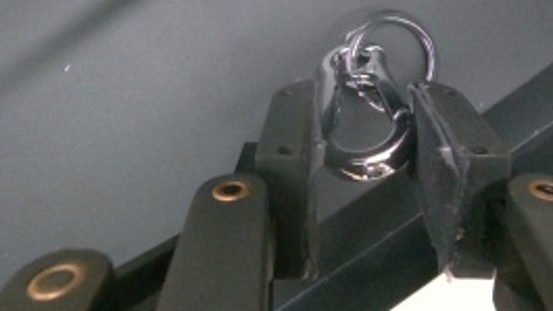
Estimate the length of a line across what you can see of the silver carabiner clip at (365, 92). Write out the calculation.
True size ≈ 2.1 cm
Opposite edges: (323, 80), (407, 105)
Size in pixels = √((407 - 323)² + (105 - 80)²) = 88 px
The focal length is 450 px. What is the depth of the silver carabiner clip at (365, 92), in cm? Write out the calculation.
Depth = focal length × true size / size in pixels = 450 × 2.1 / 88 = 10.7 cm
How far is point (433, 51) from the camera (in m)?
0.139
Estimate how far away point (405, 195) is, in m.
0.141
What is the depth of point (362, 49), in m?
0.126
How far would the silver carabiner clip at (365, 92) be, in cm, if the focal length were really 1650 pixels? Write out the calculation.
Depth = focal length × true size / size in pixels = 1650 × 2.1 / 88 = 39.4 cm
